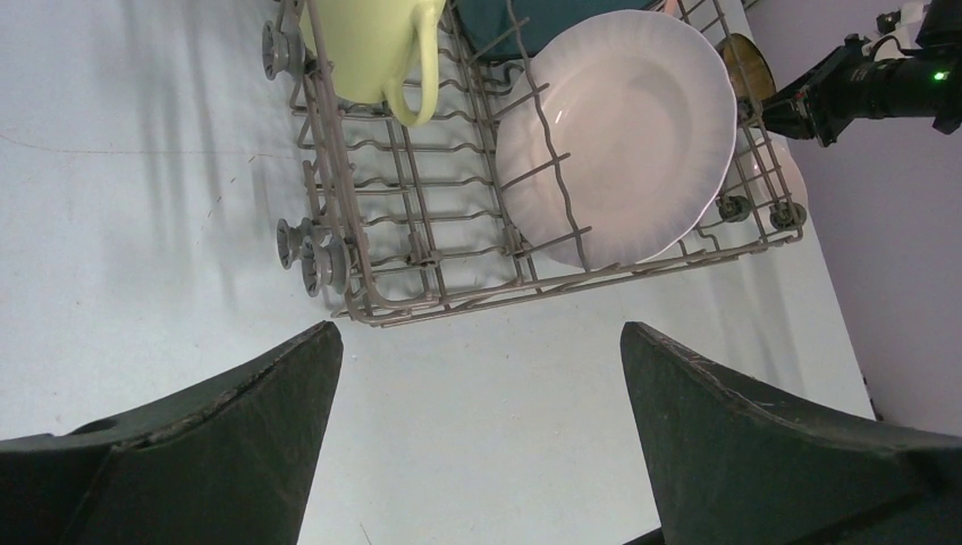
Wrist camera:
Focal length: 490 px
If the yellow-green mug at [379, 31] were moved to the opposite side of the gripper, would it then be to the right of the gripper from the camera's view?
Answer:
yes
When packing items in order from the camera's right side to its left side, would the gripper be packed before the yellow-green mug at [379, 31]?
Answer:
yes
